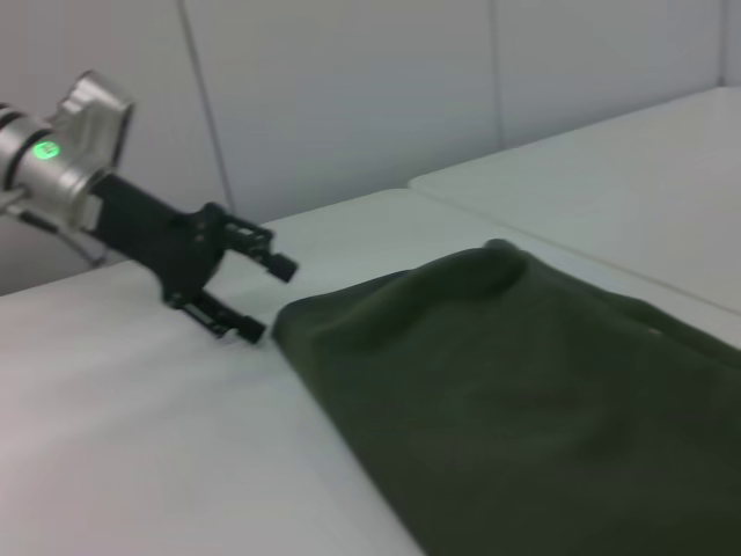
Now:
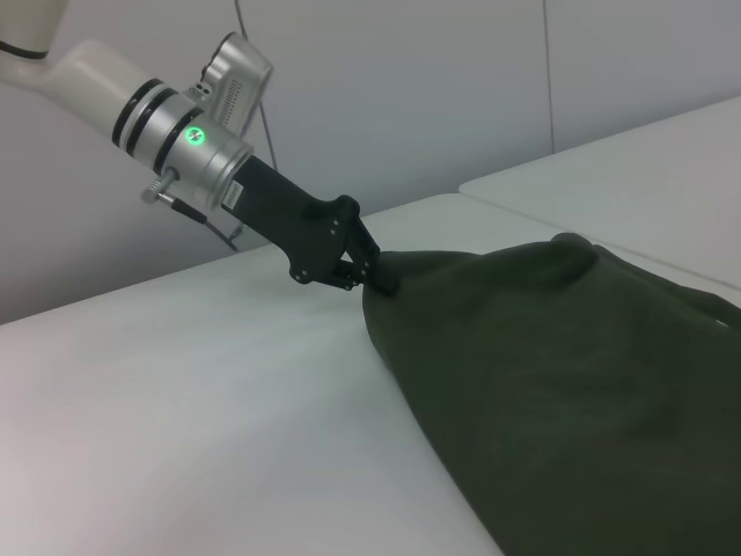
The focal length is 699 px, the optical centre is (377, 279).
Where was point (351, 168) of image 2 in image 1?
[298, 162]
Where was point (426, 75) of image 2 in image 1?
[375, 69]
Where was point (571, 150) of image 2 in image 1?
[519, 146]
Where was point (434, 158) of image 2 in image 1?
[383, 152]
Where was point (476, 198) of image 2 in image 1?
[425, 194]
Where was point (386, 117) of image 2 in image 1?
[334, 110]
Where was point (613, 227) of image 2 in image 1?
[558, 225]
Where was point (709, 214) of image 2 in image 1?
[651, 213]
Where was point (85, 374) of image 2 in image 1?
[13, 377]
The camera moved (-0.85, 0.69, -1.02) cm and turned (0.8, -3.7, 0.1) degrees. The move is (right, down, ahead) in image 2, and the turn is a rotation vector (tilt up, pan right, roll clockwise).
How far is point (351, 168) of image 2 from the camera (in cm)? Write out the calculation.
In image 1: (298, 162)
Lens distortion: small
Corrected for the turn = (298, 162) rotated by (-0.8, 3.7, -0.1) degrees = (343, 173)
Parallax in x = 343 - 351 = -8 px, too small to triangulate
Depth by eye ~ 88.8 cm
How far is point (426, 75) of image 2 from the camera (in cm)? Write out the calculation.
In image 1: (375, 69)
Lens distortion: small
Corrected for the turn = (375, 69) rotated by (-0.8, 3.7, -0.1) degrees = (420, 79)
Parallax in x = 420 - 426 = -6 px, too small to triangulate
Depth by eye ~ 89.1 cm
